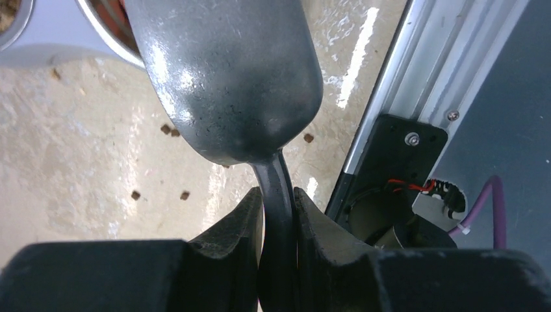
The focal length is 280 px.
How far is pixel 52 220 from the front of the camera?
30.9 cm

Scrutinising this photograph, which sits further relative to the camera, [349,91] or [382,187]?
[382,187]

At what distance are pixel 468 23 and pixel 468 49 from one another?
0.82 inches

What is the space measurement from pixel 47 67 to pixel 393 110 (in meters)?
0.307

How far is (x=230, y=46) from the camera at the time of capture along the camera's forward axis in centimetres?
8.5

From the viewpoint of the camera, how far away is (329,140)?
0.275 metres

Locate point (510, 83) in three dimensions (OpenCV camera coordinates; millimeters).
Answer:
(205, -68, 249)

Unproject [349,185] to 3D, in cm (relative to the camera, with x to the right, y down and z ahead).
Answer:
(7.1, 2.7, 29.2)

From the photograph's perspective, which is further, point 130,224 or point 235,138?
point 130,224

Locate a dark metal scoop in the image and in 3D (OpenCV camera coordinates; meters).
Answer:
[228, 78], at (-0.016, -0.025, 0.087)

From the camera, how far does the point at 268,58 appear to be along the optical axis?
0.089 metres

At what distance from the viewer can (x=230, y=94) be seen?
8.8cm

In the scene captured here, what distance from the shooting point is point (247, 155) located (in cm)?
10.1

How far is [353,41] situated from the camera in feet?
0.775

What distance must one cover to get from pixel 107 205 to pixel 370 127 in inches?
11.23

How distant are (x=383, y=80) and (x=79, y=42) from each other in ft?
0.764

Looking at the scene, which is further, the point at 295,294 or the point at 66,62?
the point at 66,62

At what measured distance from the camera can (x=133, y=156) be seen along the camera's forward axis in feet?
0.910
